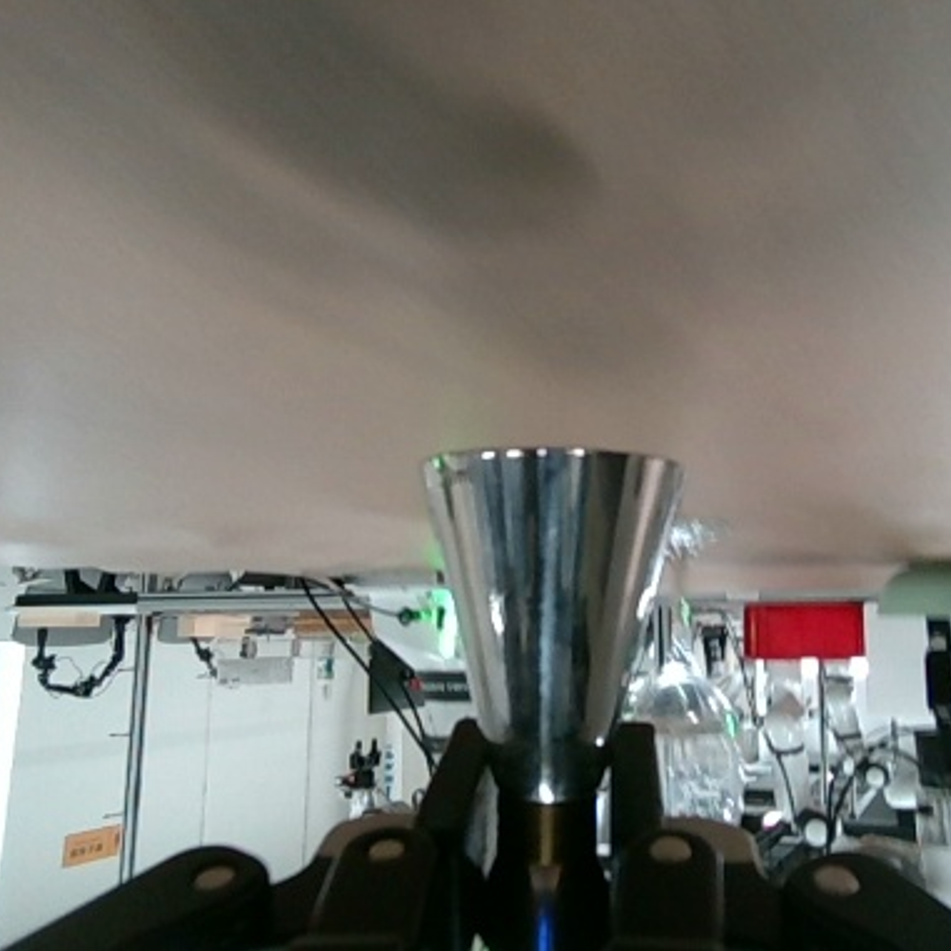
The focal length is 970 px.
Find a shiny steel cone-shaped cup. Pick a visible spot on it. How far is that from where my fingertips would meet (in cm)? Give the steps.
Where the fingertips would meet: pixel (551, 813), depth ≈ 16.4 cm
Shiny steel cone-shaped cup: pixel (550, 535), depth ≈ 12.9 cm
Ahead = object depth - fingertip depth = 12.9 - 16.4 = -3.5 cm
Right of the fingertips ≈ 0.2 cm
Down from the fingertips ≈ -5.1 cm
Distance = sqrt(ahead^2 + right^2 + down^2) = sqrt((-3.5)^2 + 0.2^2 + (-5.1)^2) = 6.2 cm
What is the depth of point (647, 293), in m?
0.184
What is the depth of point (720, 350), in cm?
22.3
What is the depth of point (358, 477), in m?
0.402
